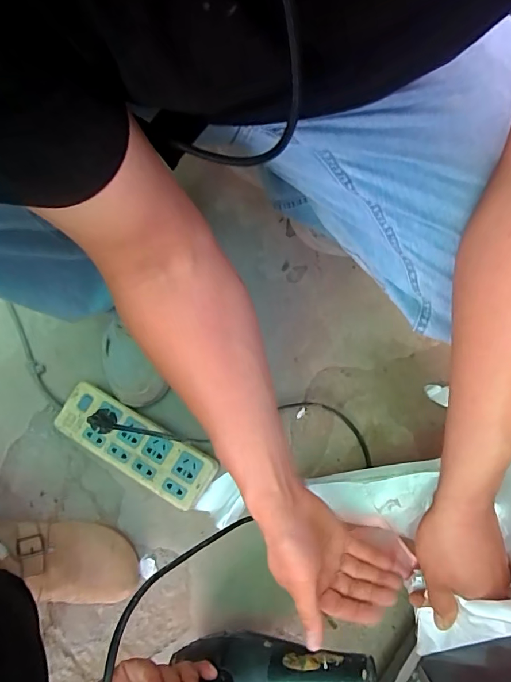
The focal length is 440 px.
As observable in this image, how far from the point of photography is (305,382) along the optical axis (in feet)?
2.105

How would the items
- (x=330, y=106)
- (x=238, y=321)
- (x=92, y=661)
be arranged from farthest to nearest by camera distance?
(x=92, y=661) > (x=238, y=321) > (x=330, y=106)

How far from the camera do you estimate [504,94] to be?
0.367 metres

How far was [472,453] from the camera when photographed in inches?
12.25

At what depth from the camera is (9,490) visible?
61.9cm

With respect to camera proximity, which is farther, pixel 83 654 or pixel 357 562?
pixel 83 654

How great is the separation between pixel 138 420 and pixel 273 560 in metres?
0.296

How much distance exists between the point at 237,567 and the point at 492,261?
0.509 meters

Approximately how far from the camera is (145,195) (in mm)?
301

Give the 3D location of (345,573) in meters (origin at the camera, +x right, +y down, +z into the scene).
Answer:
(0.091, 0.236, 0.420)

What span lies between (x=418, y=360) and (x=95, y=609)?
0.561 metres

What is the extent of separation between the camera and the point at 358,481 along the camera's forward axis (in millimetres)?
540

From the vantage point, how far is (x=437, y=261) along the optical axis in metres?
0.379

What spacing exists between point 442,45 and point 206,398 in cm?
27.7

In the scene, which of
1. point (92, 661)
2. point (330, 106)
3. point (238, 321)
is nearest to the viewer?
point (330, 106)

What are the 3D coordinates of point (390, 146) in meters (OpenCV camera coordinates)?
(0.113, -0.158, 0.388)

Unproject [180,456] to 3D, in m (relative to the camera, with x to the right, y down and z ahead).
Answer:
(-0.100, 0.157, 0.582)

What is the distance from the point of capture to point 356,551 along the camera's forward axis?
0.420m

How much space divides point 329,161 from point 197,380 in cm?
23.3

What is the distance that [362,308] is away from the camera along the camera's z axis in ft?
2.188

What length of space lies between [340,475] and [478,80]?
0.423m

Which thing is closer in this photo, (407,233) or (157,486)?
(407,233)

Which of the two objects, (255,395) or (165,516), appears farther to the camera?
(165,516)
